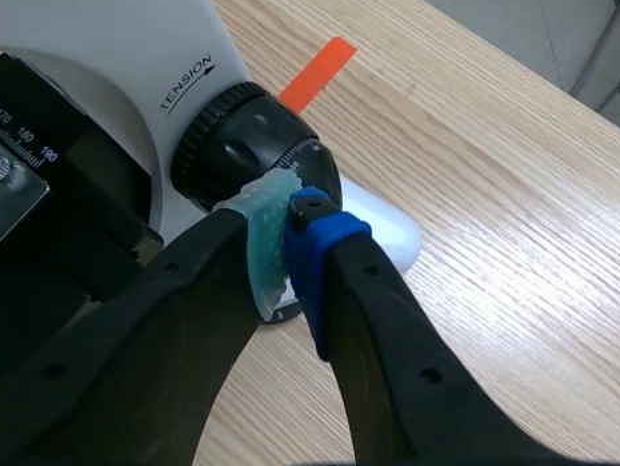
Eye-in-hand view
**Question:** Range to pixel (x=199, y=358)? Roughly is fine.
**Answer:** 9 cm

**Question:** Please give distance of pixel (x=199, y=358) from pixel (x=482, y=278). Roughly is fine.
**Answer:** 28 cm

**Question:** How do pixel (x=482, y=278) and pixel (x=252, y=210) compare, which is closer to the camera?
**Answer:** Pixel (x=252, y=210)

